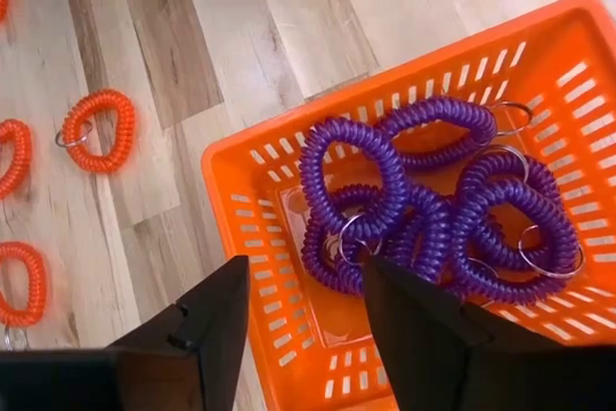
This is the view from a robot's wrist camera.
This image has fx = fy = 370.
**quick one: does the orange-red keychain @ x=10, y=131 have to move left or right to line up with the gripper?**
Right

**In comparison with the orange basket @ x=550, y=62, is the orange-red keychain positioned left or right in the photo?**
Left

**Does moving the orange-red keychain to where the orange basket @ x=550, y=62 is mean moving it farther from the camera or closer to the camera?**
Closer

